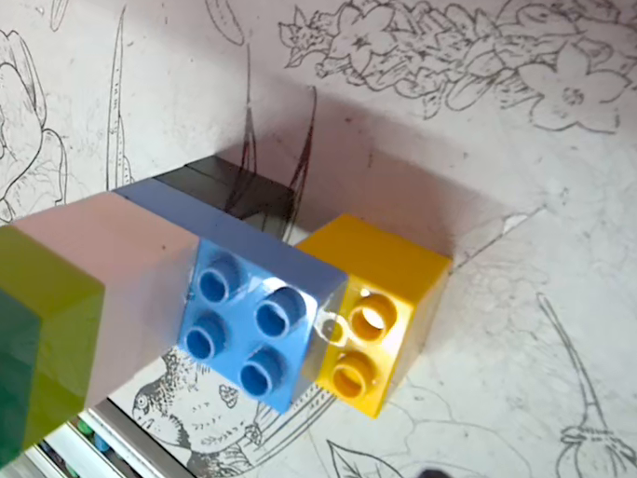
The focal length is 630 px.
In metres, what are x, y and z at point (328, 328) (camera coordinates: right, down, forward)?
(0.000, 0.021, 0.175)

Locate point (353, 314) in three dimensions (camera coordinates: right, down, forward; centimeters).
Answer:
(0.7, 1.7, 17.6)

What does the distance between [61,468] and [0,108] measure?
170 millimetres

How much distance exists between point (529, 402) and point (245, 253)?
8.8cm

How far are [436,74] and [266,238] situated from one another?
6.2 cm

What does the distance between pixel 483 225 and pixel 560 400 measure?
0.05 m

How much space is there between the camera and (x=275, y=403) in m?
0.17

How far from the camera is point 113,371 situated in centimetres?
14.7

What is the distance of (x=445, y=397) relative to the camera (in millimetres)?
215

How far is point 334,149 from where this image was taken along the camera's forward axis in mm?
205

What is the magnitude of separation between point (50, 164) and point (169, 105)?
7.1 centimetres

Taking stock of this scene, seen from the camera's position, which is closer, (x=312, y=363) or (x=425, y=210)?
(x=312, y=363)

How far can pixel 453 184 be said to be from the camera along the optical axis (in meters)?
0.20

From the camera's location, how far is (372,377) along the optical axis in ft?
0.59

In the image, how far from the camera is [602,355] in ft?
0.64

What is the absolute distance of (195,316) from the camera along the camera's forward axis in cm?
17.1

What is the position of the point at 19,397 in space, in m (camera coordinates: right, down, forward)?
(-0.057, 0.030, 0.115)

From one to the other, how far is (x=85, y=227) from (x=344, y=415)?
11.6 centimetres

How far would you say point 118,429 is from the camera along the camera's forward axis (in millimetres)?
280
